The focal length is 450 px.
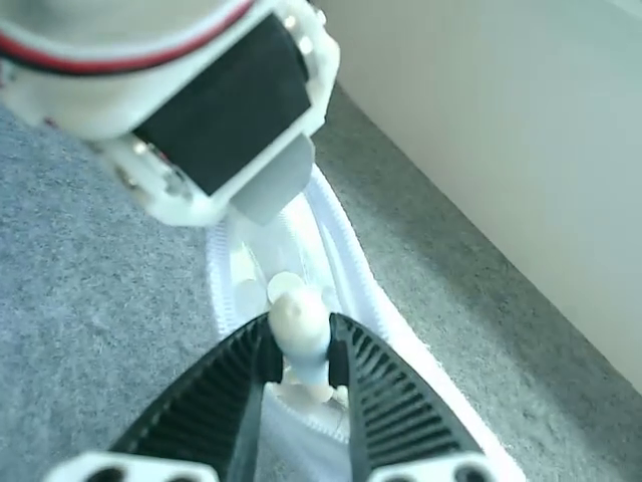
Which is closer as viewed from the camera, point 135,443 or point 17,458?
point 135,443

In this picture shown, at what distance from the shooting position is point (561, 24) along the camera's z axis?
39.7 centimetres

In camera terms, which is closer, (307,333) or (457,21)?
(307,333)

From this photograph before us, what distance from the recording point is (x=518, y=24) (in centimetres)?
42.8

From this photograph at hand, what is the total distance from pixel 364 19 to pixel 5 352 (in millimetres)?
530

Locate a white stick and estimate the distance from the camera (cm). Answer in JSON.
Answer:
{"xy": [299, 310], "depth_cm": 11.4}

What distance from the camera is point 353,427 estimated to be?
0.087m

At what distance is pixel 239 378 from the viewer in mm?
101

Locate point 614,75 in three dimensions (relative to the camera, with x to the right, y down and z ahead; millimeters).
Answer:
(233, -137, 374)

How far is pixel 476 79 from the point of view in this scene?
0.476 meters

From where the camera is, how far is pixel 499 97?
0.461 m

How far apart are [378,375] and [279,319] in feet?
0.095

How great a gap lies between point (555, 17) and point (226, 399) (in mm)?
440

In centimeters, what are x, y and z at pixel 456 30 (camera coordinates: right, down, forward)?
(13.2, -22.3, 48.0)

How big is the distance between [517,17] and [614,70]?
0.348 feet

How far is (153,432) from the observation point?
0.268 ft

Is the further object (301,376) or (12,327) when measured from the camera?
(12,327)

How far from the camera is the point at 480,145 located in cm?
48.9
